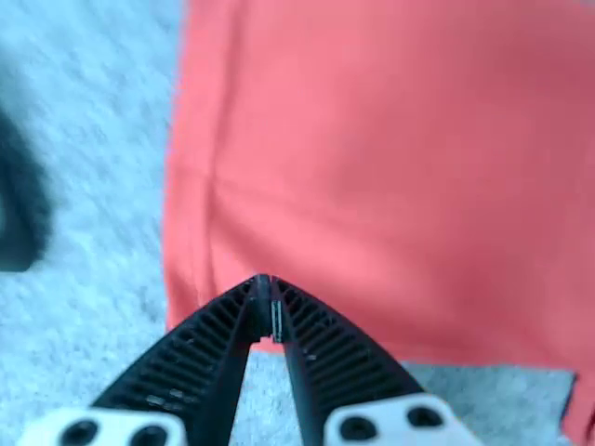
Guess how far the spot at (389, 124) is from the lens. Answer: Maybe 15.1 centimeters.
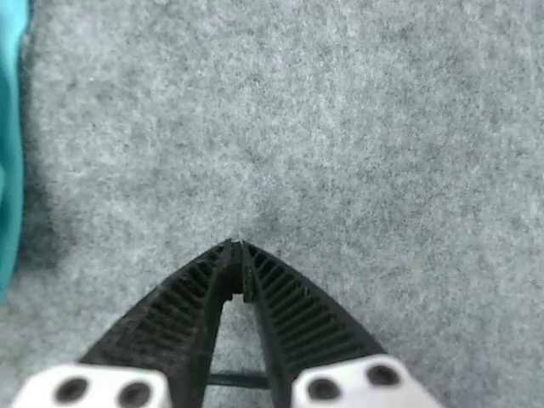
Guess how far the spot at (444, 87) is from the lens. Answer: Maybe 15.4 centimeters.
